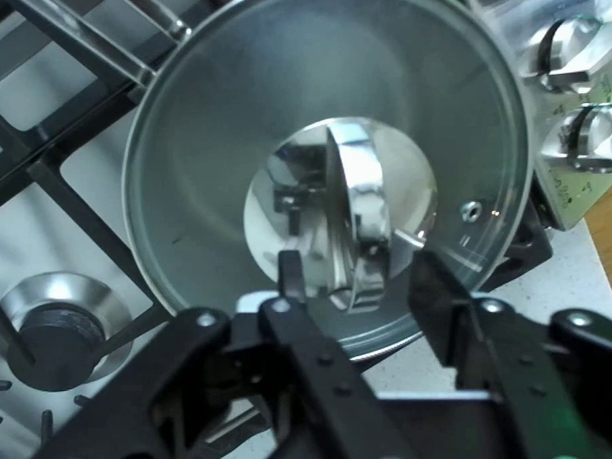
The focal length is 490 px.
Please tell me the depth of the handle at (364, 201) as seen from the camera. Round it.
around 7 in
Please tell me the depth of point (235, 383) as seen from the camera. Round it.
around 5 in
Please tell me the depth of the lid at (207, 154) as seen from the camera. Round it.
around 8 in
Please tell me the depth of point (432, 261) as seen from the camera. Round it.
around 6 in
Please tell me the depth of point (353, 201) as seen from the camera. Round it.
around 7 in
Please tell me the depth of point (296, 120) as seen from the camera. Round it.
around 8 in
